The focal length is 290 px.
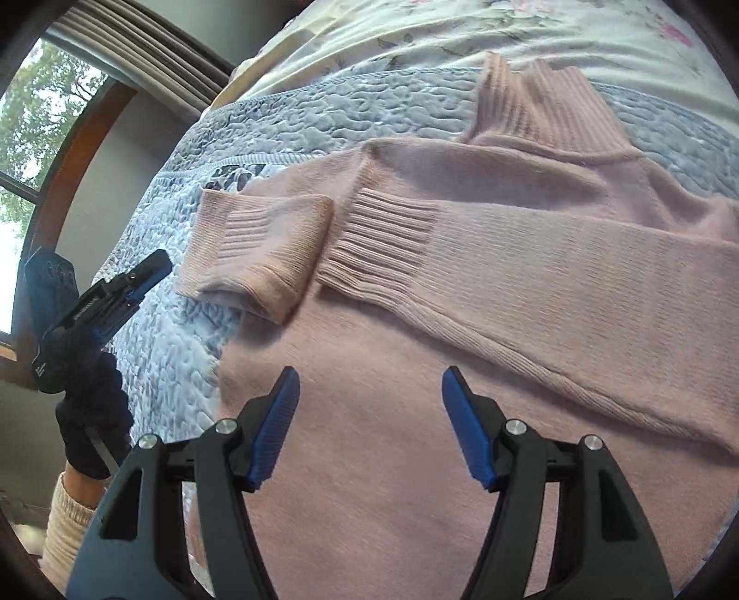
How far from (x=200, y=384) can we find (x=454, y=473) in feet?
0.809

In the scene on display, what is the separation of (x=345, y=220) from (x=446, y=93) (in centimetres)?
18.3

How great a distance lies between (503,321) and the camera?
6.12 inches

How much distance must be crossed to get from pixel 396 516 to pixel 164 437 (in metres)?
0.294

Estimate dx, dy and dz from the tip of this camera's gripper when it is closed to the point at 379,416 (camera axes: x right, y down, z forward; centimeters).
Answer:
(0.5, 3.5, 4.0)

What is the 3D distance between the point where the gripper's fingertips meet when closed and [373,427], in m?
0.058

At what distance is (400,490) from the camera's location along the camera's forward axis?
147 millimetres

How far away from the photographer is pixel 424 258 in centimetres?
19.4

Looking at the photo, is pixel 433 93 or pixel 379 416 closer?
pixel 379 416

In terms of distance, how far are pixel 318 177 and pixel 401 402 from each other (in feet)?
0.721

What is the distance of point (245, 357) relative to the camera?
0.701ft

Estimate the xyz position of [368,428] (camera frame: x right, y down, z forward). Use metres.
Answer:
(-0.001, 0.080, 0.169)

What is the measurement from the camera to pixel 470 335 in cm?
16.0

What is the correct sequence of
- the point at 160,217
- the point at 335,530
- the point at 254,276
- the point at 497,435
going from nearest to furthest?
the point at 497,435
the point at 335,530
the point at 254,276
the point at 160,217

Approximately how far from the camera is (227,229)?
274 mm

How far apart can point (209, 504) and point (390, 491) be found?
0.447ft

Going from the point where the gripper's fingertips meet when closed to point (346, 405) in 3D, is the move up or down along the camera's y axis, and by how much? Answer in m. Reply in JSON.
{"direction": "down", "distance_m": 0.031}

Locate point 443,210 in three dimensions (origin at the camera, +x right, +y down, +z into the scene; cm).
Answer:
(5.4, -6.9, 19.8)

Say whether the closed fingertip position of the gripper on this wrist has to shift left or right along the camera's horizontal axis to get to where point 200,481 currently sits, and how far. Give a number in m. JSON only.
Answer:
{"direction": "left", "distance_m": 0.043}

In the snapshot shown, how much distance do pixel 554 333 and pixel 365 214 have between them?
0.161 meters

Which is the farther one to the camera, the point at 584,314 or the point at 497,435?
the point at 584,314

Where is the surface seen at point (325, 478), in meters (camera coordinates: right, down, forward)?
(-0.031, 0.121, 0.168)

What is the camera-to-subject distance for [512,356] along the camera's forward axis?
14.6 centimetres

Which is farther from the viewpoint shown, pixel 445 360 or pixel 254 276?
pixel 254 276

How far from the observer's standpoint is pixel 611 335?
121mm

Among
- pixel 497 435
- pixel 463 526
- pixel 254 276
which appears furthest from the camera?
pixel 254 276

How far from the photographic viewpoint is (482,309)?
0.538ft
